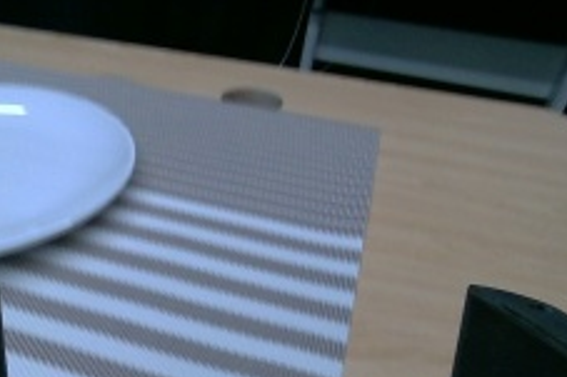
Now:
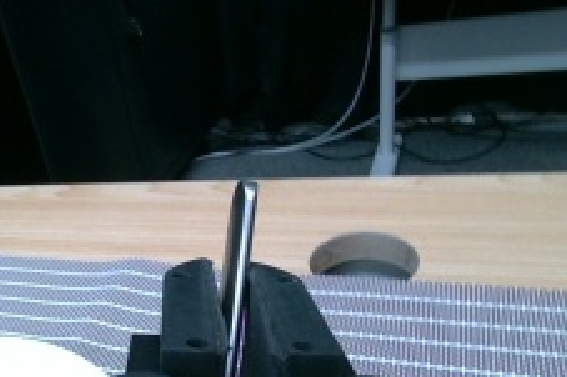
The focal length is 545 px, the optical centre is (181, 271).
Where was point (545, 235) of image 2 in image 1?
[353, 105]
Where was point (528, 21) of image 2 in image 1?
[424, 33]
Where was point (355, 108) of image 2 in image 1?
hidden
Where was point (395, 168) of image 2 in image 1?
hidden
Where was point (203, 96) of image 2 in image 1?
[145, 33]
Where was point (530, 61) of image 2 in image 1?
[419, 67]
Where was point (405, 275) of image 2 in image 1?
[274, 109]
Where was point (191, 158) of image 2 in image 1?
hidden
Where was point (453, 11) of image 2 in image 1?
[371, 11]
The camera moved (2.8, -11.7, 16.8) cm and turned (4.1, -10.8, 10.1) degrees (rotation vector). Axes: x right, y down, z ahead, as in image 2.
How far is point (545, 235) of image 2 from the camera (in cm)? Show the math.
Match in image 1: (353, 105)
Lens distortion: small
Without the rotation = (353, 105) rotated by (-4.1, 10.8, -10.1) degrees = (437, 98)
Disparity in y = 98 - 235 = -137 px
Pixels from centre = 98 - 271 = -173 px
Depth = (focal length * move down - pixels from centre * move ahead) / disparity = (545 * (-11.7) - (-173) * 16.8) / (-137) = (-6376.5 - (-2906.4)) / (-137) = -3470.1 / (-137) = 25.3 cm
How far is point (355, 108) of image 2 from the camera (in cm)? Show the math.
Match in image 1: hidden, so can't triangulate
Depth by eye ~ 175.4 cm
